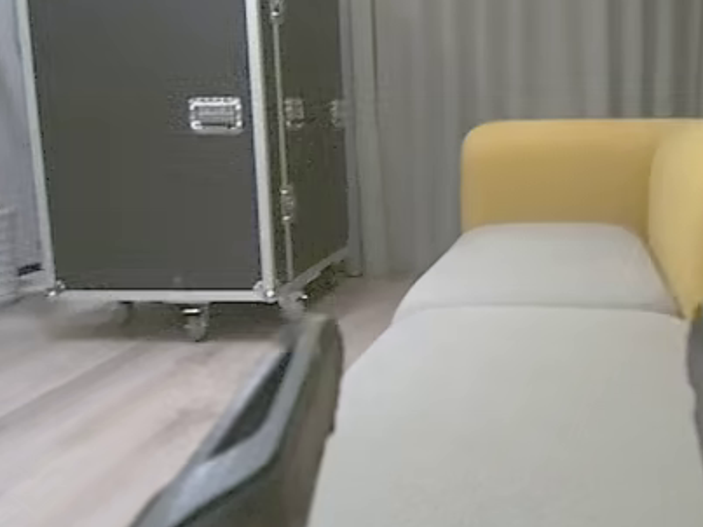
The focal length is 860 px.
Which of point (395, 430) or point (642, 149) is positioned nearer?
point (395, 430)

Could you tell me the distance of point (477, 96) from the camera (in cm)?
355.0

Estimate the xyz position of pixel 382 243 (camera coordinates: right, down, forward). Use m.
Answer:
(0.139, -0.087, 3.724)

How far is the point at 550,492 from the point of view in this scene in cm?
75.5

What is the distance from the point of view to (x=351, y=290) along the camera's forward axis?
11.050 ft

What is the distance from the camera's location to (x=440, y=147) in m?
3.62

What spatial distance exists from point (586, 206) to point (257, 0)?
3.784 ft

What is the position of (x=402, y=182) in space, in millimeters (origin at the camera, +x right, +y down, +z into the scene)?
(219, -346, 3677)

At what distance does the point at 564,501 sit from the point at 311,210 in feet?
7.68

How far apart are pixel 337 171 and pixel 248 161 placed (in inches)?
29.97

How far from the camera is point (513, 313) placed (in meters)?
1.44

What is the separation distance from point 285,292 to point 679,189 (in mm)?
1360

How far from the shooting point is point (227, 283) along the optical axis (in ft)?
8.88

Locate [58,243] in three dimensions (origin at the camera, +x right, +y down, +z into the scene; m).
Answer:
(-0.878, -0.061, 2.810)

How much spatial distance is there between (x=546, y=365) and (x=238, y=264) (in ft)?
5.46

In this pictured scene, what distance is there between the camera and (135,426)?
2.06 m

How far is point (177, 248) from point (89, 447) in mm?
894

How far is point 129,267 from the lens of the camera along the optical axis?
2769mm

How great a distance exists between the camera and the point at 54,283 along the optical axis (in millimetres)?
2832
